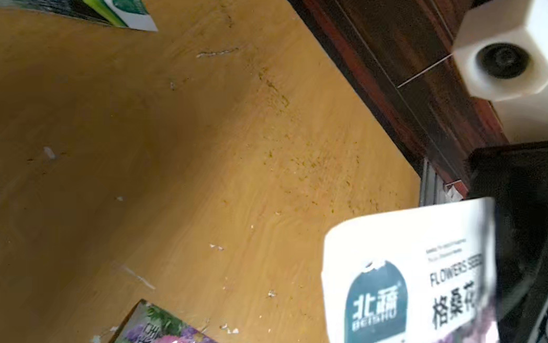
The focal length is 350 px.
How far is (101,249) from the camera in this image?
24.9 cm

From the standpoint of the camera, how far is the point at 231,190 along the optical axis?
0.331 meters

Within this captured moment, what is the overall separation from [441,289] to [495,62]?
0.277ft

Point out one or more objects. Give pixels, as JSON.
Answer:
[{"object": "packet", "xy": [413, 324]}]

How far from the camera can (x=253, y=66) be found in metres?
0.415

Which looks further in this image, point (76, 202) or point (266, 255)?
point (266, 255)

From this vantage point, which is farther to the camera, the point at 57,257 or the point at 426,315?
the point at 57,257

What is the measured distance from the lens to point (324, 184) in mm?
426

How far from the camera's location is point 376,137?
0.552 meters

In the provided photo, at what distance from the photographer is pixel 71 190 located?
25.1cm

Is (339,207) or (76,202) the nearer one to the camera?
(76,202)

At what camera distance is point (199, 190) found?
0.311 meters

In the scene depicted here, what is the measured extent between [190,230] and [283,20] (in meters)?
0.311

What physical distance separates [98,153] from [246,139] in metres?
0.136

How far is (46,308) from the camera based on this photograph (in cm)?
22.0

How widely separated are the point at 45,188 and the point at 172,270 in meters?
0.090

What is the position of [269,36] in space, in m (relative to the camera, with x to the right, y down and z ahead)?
(0.000, -0.152, 0.455)

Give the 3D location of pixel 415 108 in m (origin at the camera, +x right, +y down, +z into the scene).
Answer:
(0.244, -0.101, 0.582)
